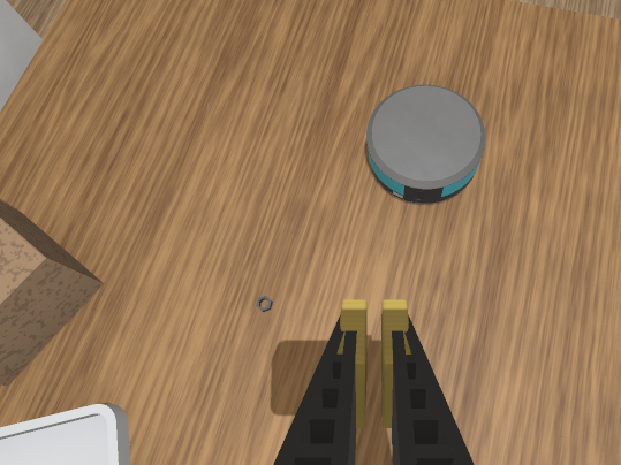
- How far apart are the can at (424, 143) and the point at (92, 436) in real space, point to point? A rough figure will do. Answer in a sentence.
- The can at (424, 143) and the point at (92, 436) sit about 29 centimeters from each other.
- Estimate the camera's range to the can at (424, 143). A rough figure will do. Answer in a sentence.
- The estimated depth of the can at (424, 143) from the camera is 35 centimeters.
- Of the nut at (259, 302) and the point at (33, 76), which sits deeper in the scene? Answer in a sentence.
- Between the nut at (259, 302) and the point at (33, 76), the object deeper in the scene is the point at (33, 76).
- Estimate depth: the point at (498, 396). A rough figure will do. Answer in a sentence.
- From the lens, the point at (498, 396) is about 32 centimeters away.
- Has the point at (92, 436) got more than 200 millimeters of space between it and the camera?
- yes
